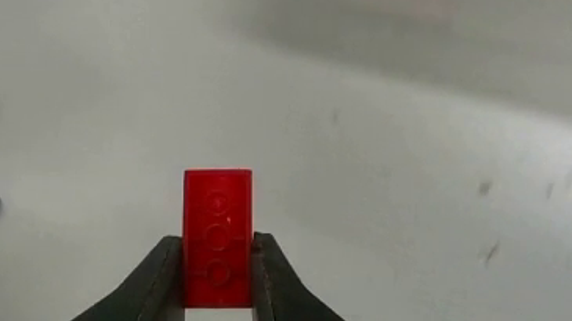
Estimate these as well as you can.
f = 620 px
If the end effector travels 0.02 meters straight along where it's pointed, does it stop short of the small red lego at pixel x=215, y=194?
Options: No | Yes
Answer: No
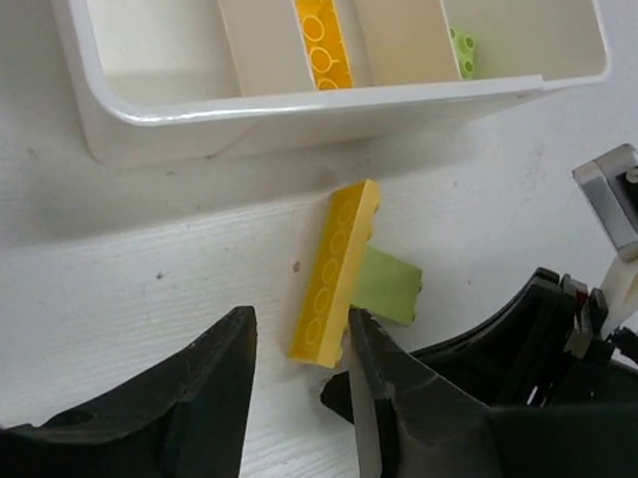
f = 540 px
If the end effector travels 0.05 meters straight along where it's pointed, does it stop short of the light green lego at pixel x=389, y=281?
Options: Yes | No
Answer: Yes
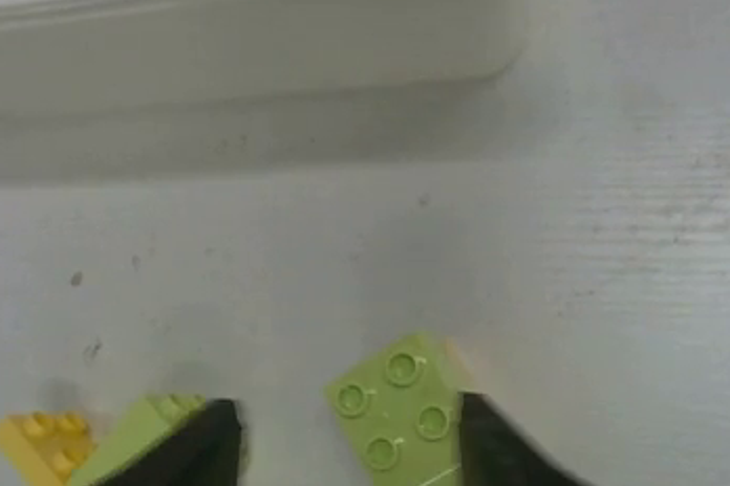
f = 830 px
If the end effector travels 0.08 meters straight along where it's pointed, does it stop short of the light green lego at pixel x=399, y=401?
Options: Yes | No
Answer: No
